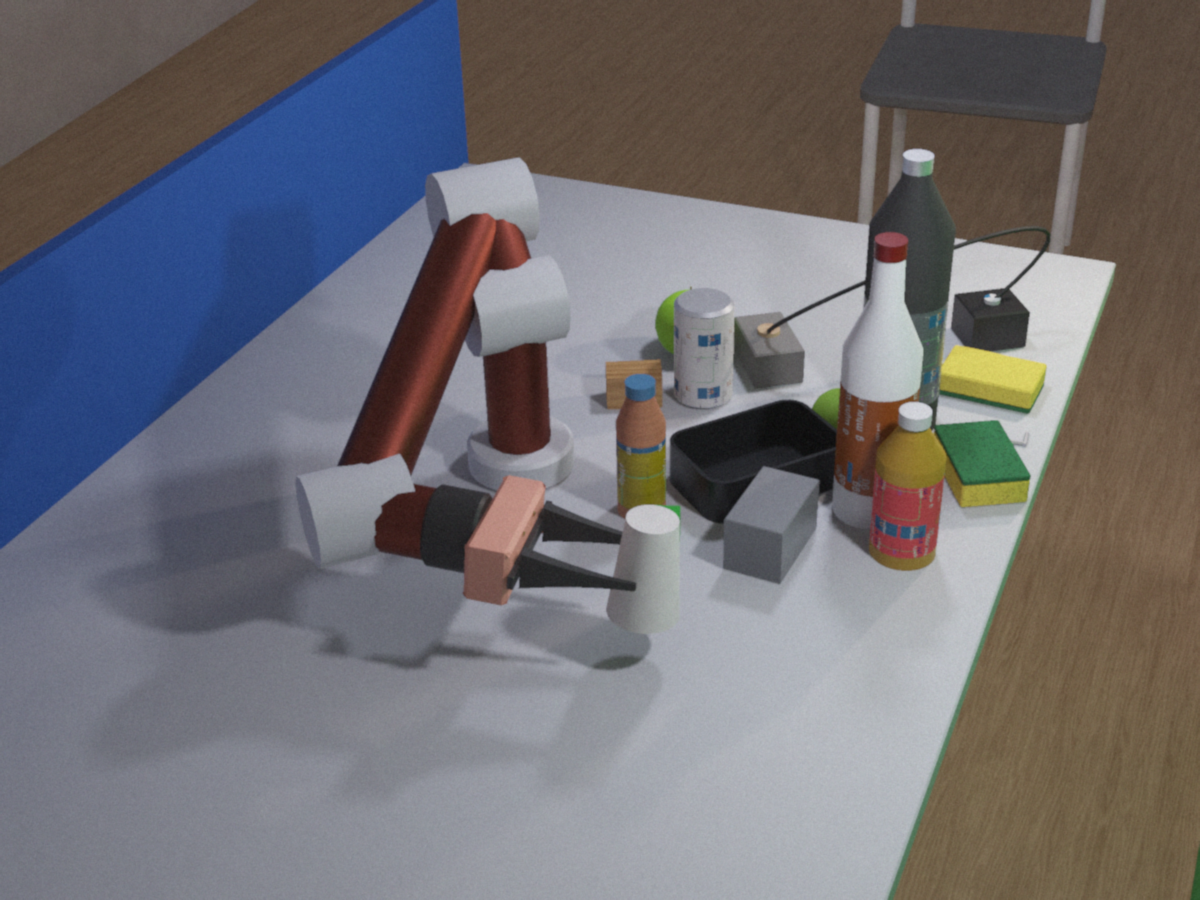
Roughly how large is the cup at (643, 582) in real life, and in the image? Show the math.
Real size ~ 11.2 cm
Opposite edges: (643, 505), (643, 633)
Size in the image = 633 - 505 = 128 px
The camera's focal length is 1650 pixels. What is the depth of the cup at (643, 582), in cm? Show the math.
Distance = focal length * real size / size in the image = 1650 * 11.2 / 128 = 144.4 cm
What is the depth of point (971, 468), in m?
1.667
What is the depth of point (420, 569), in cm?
160.4
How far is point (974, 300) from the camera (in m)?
1.930
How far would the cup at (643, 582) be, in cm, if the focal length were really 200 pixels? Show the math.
Distance = focal length * real size / size in the image = 200 * 11.2 / 128 = 17.5 cm
